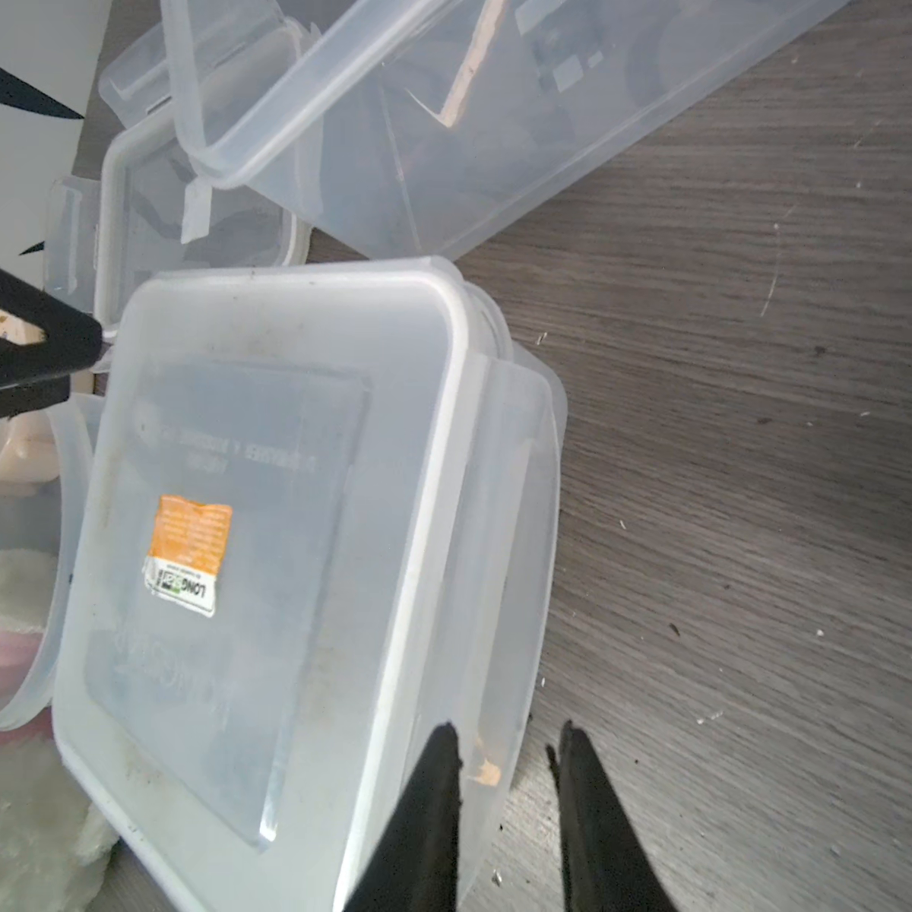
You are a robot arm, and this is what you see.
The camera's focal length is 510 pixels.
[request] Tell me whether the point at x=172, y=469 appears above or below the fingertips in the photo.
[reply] above
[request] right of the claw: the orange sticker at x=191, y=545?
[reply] no
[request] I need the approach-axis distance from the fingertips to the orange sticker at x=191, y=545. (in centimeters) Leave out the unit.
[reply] 7.2
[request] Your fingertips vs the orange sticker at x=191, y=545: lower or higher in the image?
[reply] lower
